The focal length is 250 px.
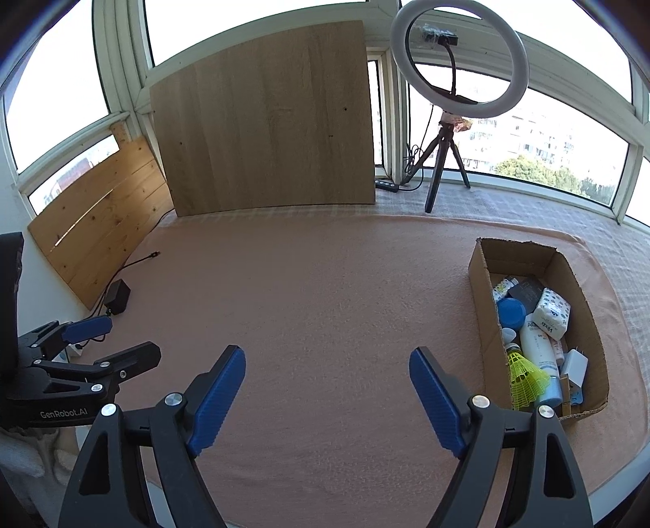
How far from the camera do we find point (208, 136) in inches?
18.40

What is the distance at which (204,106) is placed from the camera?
0.42 meters

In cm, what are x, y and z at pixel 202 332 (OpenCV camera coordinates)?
(-18.4, 7.6, 33.7)

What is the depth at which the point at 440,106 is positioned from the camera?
0.35 metres

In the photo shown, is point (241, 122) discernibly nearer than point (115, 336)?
No

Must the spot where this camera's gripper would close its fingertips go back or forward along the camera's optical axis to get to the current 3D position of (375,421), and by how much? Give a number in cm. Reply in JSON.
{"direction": "forward", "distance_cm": 10.1}

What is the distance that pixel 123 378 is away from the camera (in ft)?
0.36

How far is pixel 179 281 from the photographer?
0.42 metres

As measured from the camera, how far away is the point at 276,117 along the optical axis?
0.43 m

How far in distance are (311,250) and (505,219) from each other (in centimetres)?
42.5

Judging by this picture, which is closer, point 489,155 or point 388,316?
point 388,316

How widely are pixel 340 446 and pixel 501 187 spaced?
690 mm

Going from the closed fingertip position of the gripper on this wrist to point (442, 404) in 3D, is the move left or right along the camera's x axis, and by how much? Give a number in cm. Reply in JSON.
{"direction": "right", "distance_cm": 3.9}

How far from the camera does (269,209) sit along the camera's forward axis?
21.71 inches

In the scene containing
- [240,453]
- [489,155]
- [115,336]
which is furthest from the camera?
[489,155]

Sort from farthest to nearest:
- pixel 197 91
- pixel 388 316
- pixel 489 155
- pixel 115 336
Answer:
pixel 489 155 → pixel 197 91 → pixel 115 336 → pixel 388 316

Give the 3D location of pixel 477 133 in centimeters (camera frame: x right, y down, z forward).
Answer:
(38.6, -38.0, 47.4)

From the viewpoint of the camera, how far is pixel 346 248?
1.376ft

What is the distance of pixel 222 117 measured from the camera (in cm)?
43.7

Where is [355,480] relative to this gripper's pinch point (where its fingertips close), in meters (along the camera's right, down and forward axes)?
(0.028, 0.159, 0.059)

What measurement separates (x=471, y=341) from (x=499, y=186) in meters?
0.49

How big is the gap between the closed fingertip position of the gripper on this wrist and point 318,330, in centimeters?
19.1

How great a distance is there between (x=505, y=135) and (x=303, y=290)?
0.65 metres

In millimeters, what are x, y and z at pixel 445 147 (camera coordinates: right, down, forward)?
(244, -274, 417)

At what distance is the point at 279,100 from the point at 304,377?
498mm

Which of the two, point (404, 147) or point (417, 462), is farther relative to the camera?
point (404, 147)

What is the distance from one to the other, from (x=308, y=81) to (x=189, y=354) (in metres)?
0.52
